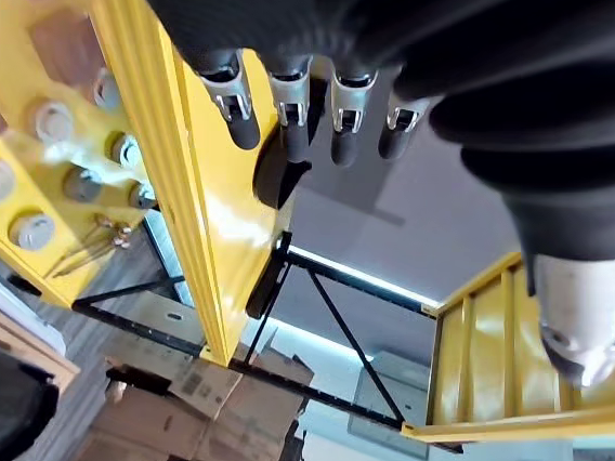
If you measured from the camera, would the point at (x=244, y=308) or the point at (x=206, y=288) be closer?
Should be the point at (x=206, y=288).
Please report the distance between the lens and the point at (x=377, y=212). Measure in cm. No need to be exact.
Maybe 136 cm.
From the camera, how far is the point at (x=103, y=197)? Measure in cm. No need to be exact.
89 cm from the camera.
How long would a straight line from the point at (x=61, y=10) to the point at (x=244, y=308) be? Measure in cm. No need to be exact.
Somewhere around 67 cm.
So how far away from us is the point at (x=87, y=261) in this picture? Measure in cm. No need to be exact.
It's about 93 cm away.
So is the point at (x=408, y=306) further from the camera than 40 cm, would you say?
yep
